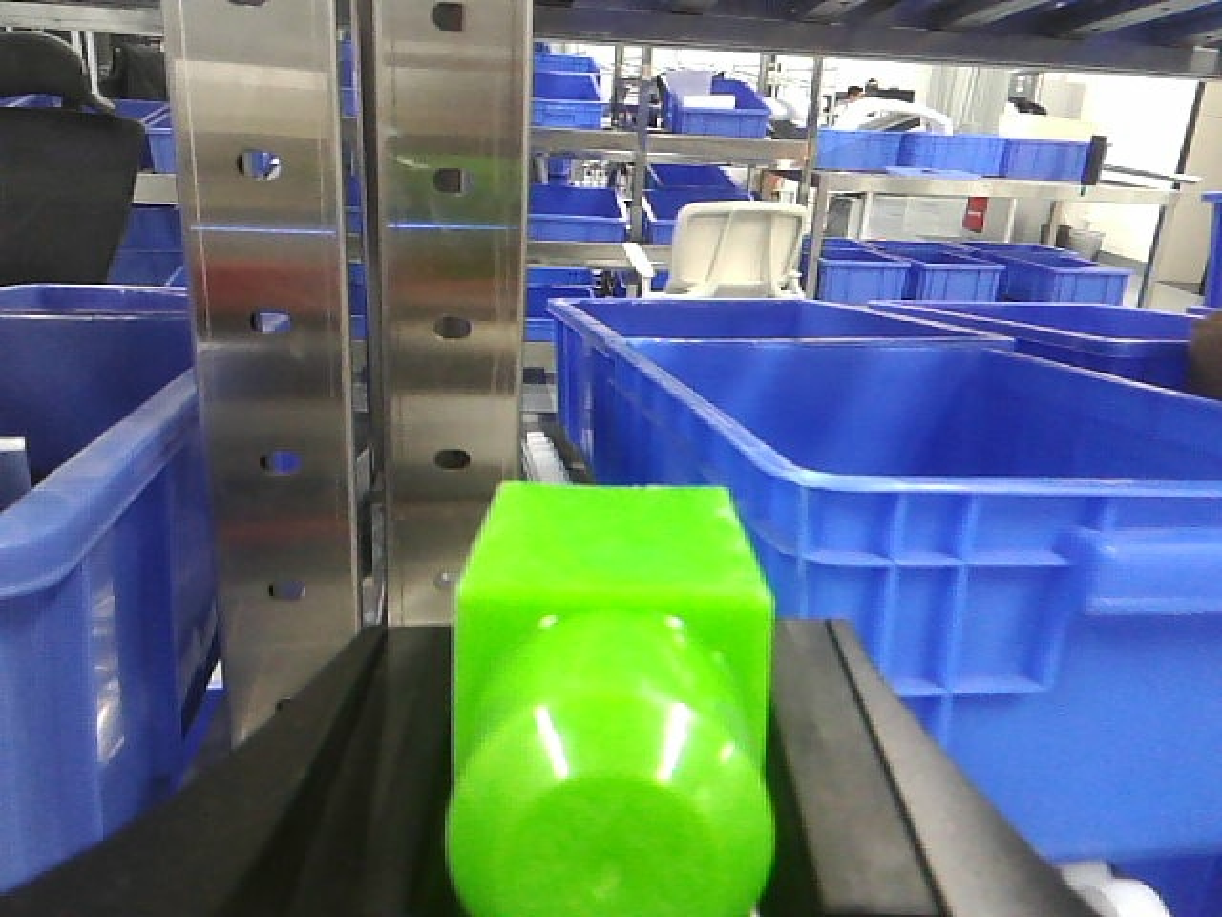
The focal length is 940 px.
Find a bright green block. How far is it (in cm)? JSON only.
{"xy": [611, 707], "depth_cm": 7.9}
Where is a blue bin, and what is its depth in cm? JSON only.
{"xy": [900, 459], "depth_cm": 78.3}
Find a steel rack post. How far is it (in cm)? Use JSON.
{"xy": [337, 306], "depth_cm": 29.9}
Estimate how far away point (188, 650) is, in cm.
40.0
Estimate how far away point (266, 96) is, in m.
0.277
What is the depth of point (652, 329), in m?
1.202
